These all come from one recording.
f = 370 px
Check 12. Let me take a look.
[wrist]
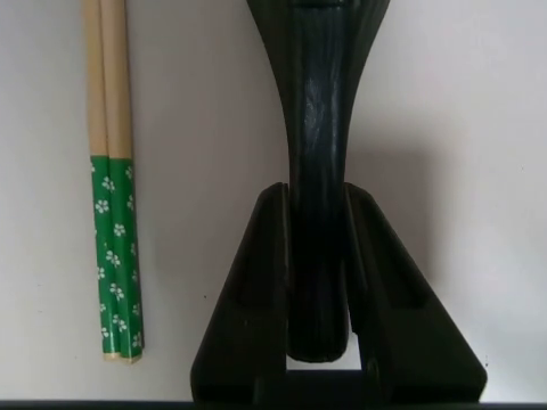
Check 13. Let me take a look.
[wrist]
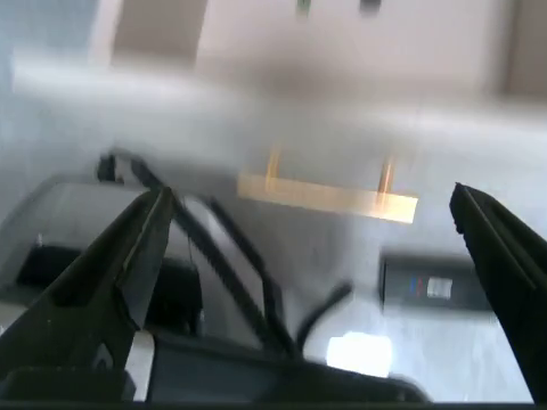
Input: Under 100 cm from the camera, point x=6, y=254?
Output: Yes
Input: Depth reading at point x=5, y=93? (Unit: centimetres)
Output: 89.4
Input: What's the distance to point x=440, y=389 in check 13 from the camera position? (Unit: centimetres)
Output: 61.8
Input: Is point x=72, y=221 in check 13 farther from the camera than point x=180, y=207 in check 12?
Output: Yes
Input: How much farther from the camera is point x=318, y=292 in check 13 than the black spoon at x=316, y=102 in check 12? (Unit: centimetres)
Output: 59.6
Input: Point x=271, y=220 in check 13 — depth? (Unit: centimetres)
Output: 71.1
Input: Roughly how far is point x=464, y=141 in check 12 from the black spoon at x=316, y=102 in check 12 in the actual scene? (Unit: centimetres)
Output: 6.2
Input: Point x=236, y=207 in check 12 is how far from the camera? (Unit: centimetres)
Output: 13.3
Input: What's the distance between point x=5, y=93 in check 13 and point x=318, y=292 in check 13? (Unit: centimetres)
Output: 85.9
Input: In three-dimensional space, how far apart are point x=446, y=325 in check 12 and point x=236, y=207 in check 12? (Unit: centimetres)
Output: 7.9
